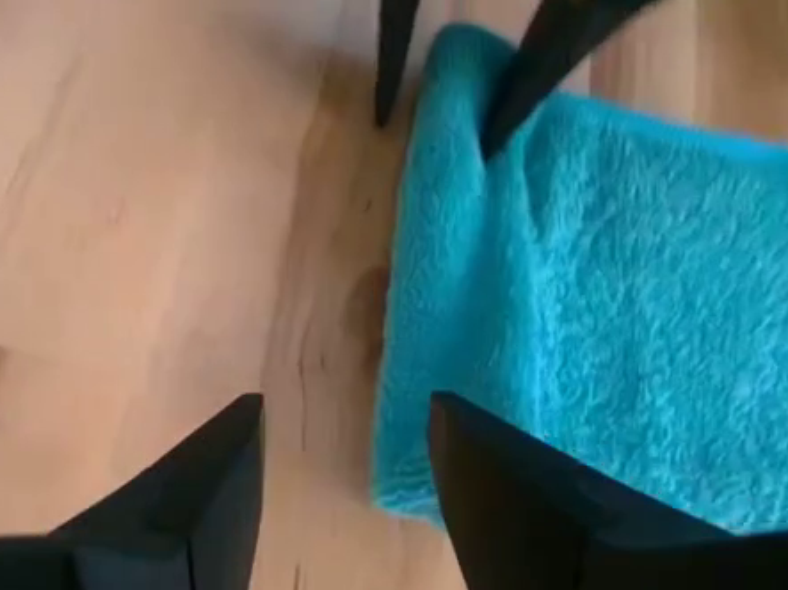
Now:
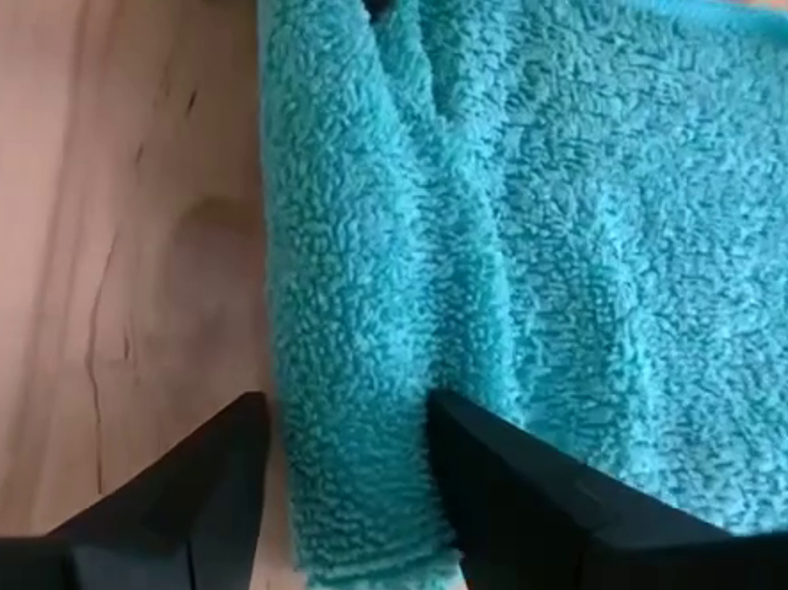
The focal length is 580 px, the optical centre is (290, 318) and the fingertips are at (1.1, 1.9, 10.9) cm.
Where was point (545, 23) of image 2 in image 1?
[616, 159]
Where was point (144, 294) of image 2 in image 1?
[334, 327]
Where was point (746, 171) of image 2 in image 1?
[773, 274]
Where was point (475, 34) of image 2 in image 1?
[563, 166]
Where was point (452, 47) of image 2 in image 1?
[546, 175]
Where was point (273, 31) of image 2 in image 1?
[412, 165]
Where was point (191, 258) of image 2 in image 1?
[363, 307]
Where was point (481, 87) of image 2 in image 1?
[564, 204]
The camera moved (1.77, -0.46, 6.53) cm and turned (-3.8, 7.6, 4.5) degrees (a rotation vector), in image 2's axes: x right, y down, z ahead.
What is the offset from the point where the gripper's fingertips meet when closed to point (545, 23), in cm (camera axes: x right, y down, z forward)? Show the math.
In image 1: (616, 159)
Lens distortion: small
With the camera's turn undone = (616, 159) rotated by (3.8, -7.6, -4.5) degrees = (513, 107)
Shift in y = 107 - 23 = 84 px
Pixels from centre = 107 - 318 = -211 px
Depth = (focal length · move down - pixels from centre · move ahead) / shift = (580 · (-0.46) - (-211) · 6.53) / 84 = (-266.8 - (-1377.83)) / 84 = 1111.03 / 84 = 13.2 cm
Right of the camera = (x - centre x) · depth / focal length = (545 - 290) · 13.2 / 580 = 5.8 cm
Down from the camera = (y - centre y) · depth / focal length = (23 - 318) · 13.2 / 580 = -6.7 cm
Offset = (right, down, depth) - fingertips = (5.8, -6.7, 13.2) - (1.1, 1.9, 10.9) = (4.7, -8.6, 2.3) cm
Between the fingers? no
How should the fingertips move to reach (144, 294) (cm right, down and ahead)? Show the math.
In image 1: (334, 327)
Lens distortion: small
With the camera's turn undone = (334, 327) rotated by (3.8, -7.6, -4.5) degrees = (256, 288)
Shift in x = 256 - 144 = 112 px
Pixels from centre = 256 - 290 = -34 px
Depth = (focal length · move right - pixels from centre · move ahead) / shift = (580 · 1.77 - (-34) · 6.53) / 112 = (1026.6 - (-222.02)) / 112 = 1248.62 / 112 = 11.1 cm
Right of the camera = (x - centre x) · depth / focal length = (144 - 290) · 11.1 / 580 = -2.8 cm
Down from the camera = (y - centre y) · depth / focal length = (294 - 318) · 11.1 / 580 = -0.5 cm
Offset = (right, down, depth) - fingertips = (-2.8, -0.5, 11.1) - (1.1, 1.9, 10.9) = (-3.9, -2.4, 0.2) cm
Between the fingers? no
